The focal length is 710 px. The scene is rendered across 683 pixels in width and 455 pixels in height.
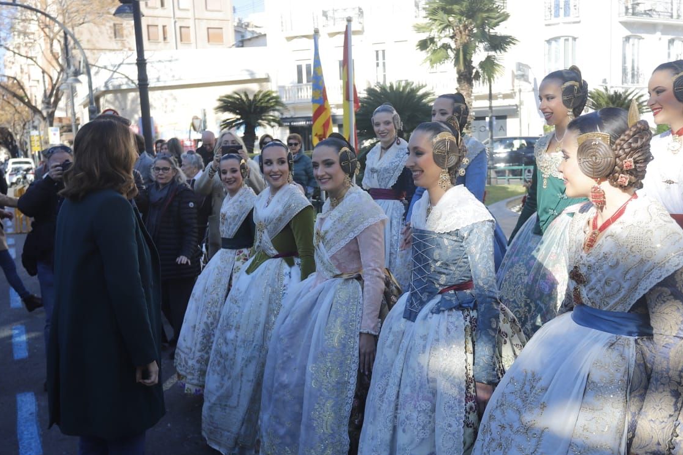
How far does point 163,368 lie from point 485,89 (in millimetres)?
33227

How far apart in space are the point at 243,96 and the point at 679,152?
40.1 ft

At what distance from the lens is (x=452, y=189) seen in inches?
127

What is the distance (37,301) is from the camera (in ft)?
25.5

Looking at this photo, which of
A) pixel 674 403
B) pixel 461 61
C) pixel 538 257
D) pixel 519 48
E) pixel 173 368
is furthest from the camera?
pixel 519 48

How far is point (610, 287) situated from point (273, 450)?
2.13 m

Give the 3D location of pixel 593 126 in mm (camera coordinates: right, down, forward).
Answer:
(925, -370, 2601)

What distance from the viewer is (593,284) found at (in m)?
2.44

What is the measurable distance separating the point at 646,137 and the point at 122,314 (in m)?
2.21

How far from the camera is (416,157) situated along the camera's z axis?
326 centimetres

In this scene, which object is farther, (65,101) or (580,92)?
(65,101)

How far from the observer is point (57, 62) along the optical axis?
3767 cm

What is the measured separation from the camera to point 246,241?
5.32 m

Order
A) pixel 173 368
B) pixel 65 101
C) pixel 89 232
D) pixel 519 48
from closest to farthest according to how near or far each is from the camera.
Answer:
pixel 89 232 → pixel 173 368 → pixel 519 48 → pixel 65 101

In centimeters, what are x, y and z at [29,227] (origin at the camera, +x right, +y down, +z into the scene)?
(-828, 2, 1923)

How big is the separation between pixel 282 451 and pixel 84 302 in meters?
1.31

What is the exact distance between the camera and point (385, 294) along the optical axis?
383 centimetres

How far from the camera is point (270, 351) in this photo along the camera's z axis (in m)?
3.94

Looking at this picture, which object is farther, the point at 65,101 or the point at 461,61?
the point at 65,101

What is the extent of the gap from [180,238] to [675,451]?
4.84 meters

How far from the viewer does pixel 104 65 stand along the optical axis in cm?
3969

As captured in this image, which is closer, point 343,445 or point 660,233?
point 660,233

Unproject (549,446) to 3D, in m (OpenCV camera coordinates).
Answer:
(0.70, 0.74, 2.36)
